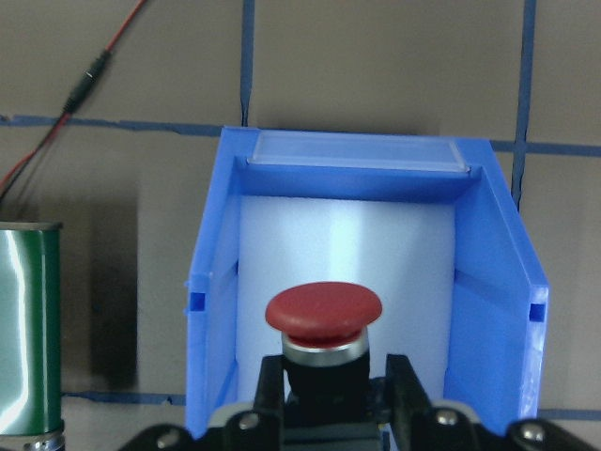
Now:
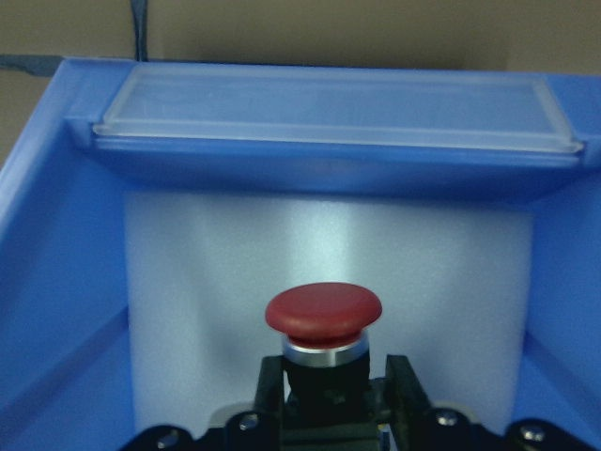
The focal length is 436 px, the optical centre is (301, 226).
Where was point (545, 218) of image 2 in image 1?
[460, 207]
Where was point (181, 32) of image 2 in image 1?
[267, 113]
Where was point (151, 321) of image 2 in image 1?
[251, 270]
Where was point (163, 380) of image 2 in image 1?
[256, 305]
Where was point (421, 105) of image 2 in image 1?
[397, 151]
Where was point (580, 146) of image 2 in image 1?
[469, 168]
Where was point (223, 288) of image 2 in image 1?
[292, 250]
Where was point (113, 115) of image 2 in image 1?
[256, 153]
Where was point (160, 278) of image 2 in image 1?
[257, 244]
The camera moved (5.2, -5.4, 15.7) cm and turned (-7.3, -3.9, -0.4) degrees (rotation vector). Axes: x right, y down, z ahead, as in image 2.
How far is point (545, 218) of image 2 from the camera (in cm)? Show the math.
Match in image 1: (460, 207)
Lens distortion: small
Corrected for the turn = (460, 207) rotated by (7.3, 3.9, 0.4) degrees = (497, 151)
Parallax in y = 151 - 218 = -67 px
Pixels from centre = 151 - 226 = -75 px
Depth = (focal length * move down - pixels from centre * move ahead) / parallax = (436 * (-5.4) - (-75) * 15.7) / (-67) = (-2354.4 - (-1177.5)) / (-67) = -1176.9 / (-67) = 17.6 cm
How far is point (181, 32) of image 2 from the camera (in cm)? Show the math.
Match in image 1: (267, 113)
Lens distortion: small
Corrected for the turn = (267, 113) rotated by (7.3, 3.9, 0.4) degrees = (297, 52)
Parallax in x = 297 - 181 = 116 px
Pixels from centre = 297 - 301 = -4 px
Depth = (focal length * move right - pixels from centre * move ahead) / parallax = (436 * 5.2 - (-4) * 15.7) / 116 = (2267.2 - (-62.8)) / 116 = 2330 / 116 = 20.1 cm
